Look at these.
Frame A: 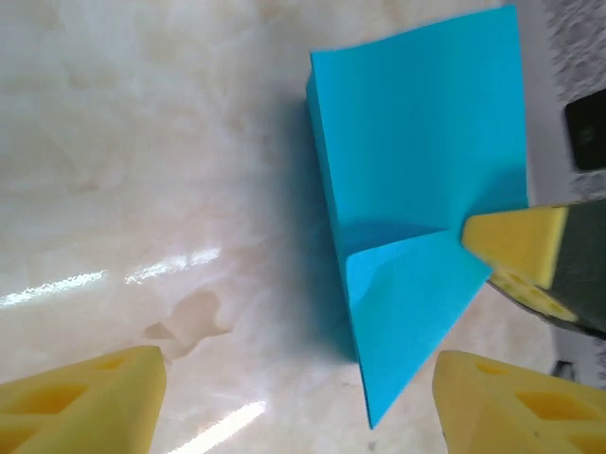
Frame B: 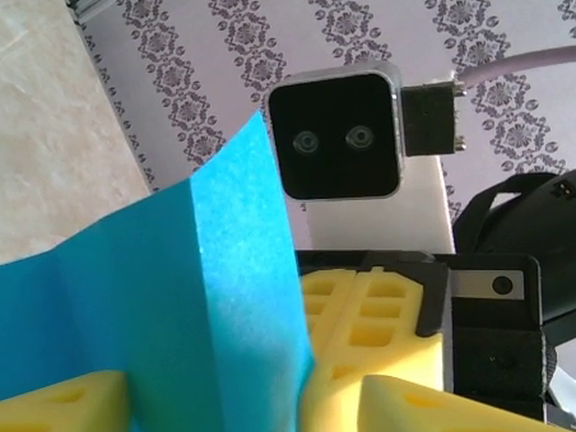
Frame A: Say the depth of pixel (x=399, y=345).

It's 0.171 metres away.

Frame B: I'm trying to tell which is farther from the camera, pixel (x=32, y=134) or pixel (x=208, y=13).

That's pixel (x=208, y=13).

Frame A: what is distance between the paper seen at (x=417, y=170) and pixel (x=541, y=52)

My estimate is 0.617 metres.

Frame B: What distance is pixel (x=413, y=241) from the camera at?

I'd say 0.167 metres.

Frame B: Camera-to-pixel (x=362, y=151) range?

It's about 0.149 metres away.

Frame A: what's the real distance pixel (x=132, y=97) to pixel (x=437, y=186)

Close to 0.145 metres.

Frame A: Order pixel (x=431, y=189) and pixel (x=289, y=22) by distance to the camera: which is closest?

I'd say pixel (x=431, y=189).

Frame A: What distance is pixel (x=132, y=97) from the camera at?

It's roughly 0.172 metres from the lens.

